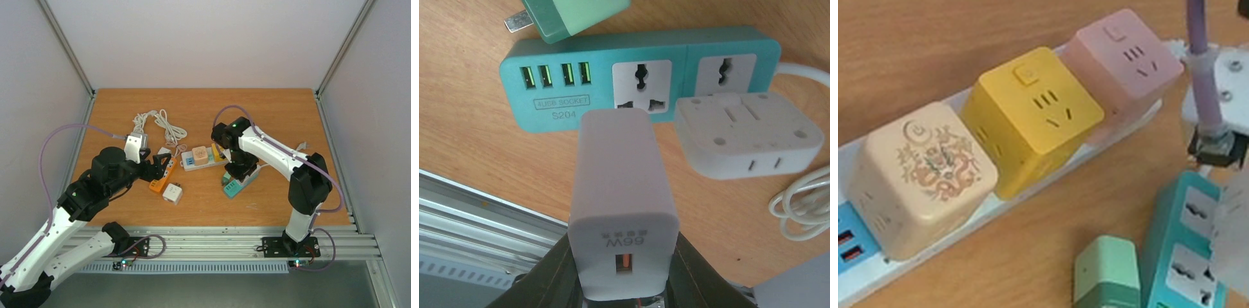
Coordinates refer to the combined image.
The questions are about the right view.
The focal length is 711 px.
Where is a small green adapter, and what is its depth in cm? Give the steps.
Pixel: (1106, 285)
Edge pixels: (1074, 290), (1139, 290)
Span in the image = 1139 − 1074 = 65 px
Actual span ≈ 4.0 cm
Depth = focal length × actual span / span in the image = 711 × 4.0 / 65 = 43.8 cm
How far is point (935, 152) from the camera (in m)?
0.361
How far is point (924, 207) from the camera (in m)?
0.342
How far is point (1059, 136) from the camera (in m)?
0.397
